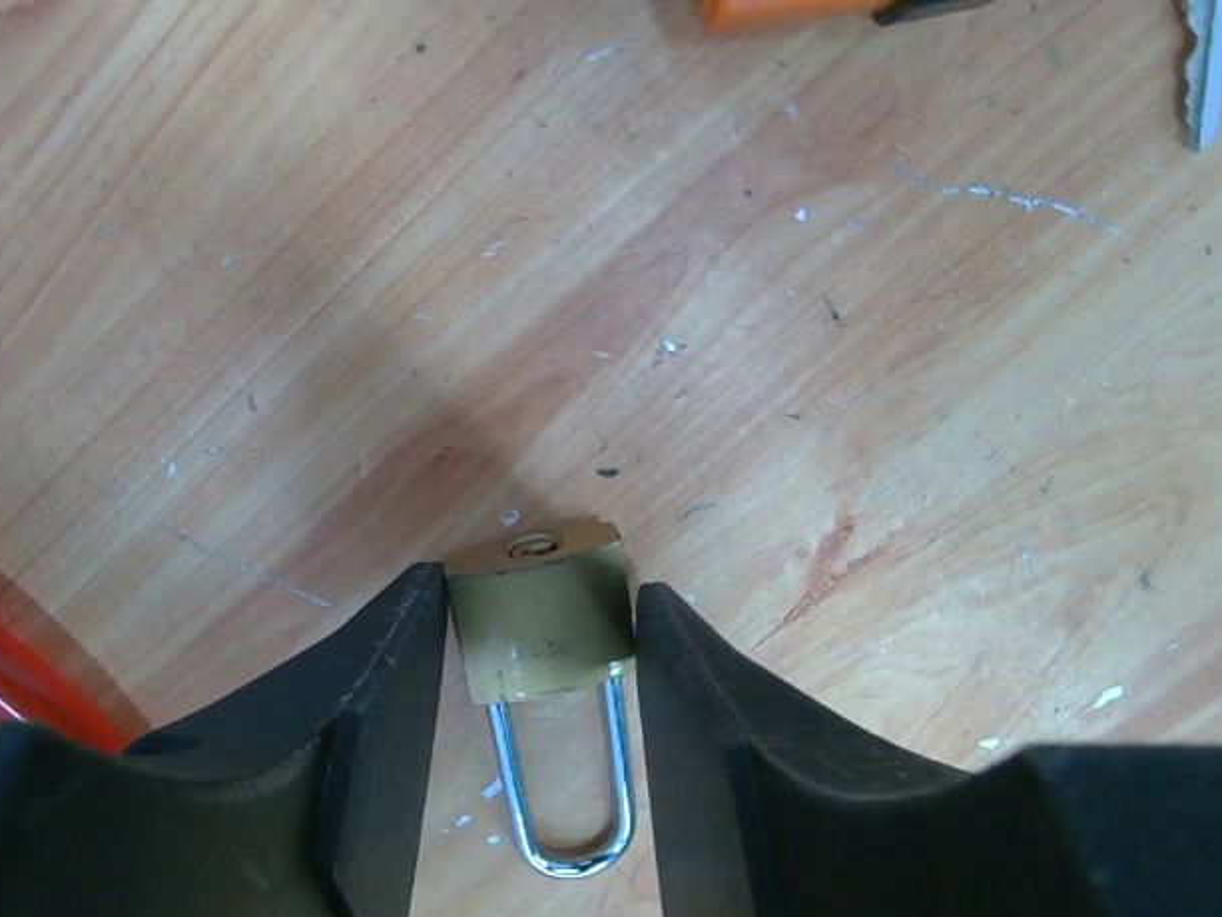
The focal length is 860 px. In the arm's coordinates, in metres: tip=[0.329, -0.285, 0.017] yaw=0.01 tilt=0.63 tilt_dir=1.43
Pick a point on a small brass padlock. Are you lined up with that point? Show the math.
Small brass padlock: at (537, 587)
Spot straight below the gripper: (539, 594)
Offset right in the image ≈ -0.002 m
Offset up in the image ≈ 0.007 m
Image right, in the arm's axes = (cos(yaw), sin(yaw)) = (cos(0.01), sin(0.01)) = (1.000, 0.010)
Image up, in the arm's axes = (-sin(yaw), cos(yaw)) = (-0.010, 1.000)
Move = offset right · image right + offset up · image up = -0.002 · (1.000, 0.010) + 0.007 · (-0.010, 1.000) = (-0.002, 0.007) m
New position = tip + move = (0.329, -0.285) + (-0.002, 0.007) = (0.327, -0.278) m
Distance to move = √((-0.002)² + 0.007²) = 0.007 m
Lined up (within 0.02 m)? 0.007 < 0.02, so yes
